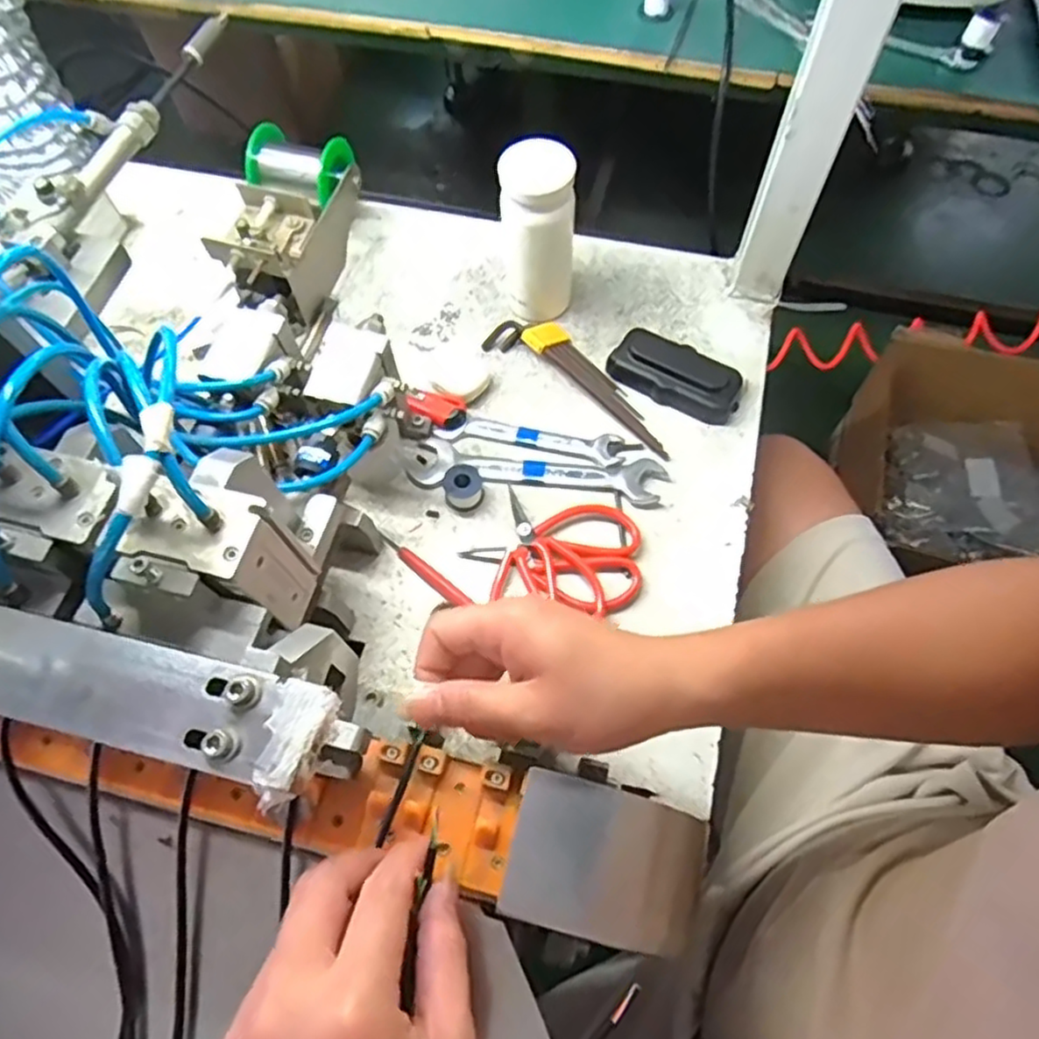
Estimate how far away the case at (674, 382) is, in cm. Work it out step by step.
Edge pixels: (615, 348), (737, 408)
True span across the line of sight ≈ 11.2 cm
Span in pixels = √((737 − 615)² + (408 − 348)²) = 136 px
Focal length ≈ 690 px
Distance = focal length × true span ÷ span in pixels = 690 × 11.2 ÷ 136 = 56.8 cm
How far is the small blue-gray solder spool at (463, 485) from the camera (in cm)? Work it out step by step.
Edge pixels: (463, 464), (463, 513)
True span across the line of sight ≈ 3.8 cm
Span in pixels = 513 − 464 = 49 px
Distance = focal length × true span ÷ span in pixels = 690 × 3.8 ÷ 49 = 53.5 cm
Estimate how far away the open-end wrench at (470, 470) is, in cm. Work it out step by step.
Edge pixels: (404, 457), (669, 481)
True span across the line of sight ≈ 20.9 cm
Span in pixels = √((669 − 404)² + (481 − 457)²) = 266 px
Distance = focal length × true span ÷ span in pixels = 690 × 20.9 ÷ 266 = 54.2 cm
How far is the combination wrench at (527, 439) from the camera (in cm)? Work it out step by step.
Edge pixels: (442, 426), (626, 452)
True span across the line of sight ≈ 15.0 cm
Span in pixels = √((626 − 442)² + (452 − 426)²) = 186 px
Distance = focal length × true span ÷ span in pixels = 690 × 15.0 ÷ 186 = 55.6 cm
